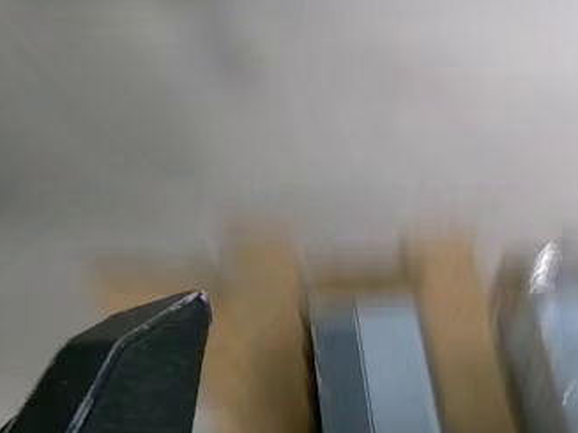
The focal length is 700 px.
How far away does point [29, 405] sit from the point where this was shot?
(1) 14.4 cm
(2) 6.9 cm
(3) 3.3 cm
-> 2
Camera-wise, point [126, 336] or point [548, 276], which is closer?
(1) point [548, 276]
(2) point [126, 336]
-> 2
how far apart point [29, 405] and point [547, 311]
(1) 5.4 cm
(2) 11.0 cm
(3) 2.7 cm
-> 2
What's the depth of point [322, 384] in this frame?
(1) 9.2 cm
(2) 19.1 cm
(3) 6.4 cm
(4) 13.2 cm
-> 4
Point [547, 311] — depth?
(1) 21.3 cm
(2) 14.4 cm
-> 2
Could you estimate how far point [529, 343] is from the camera?
(1) 14.3 cm
(2) 9.9 cm
-> 1
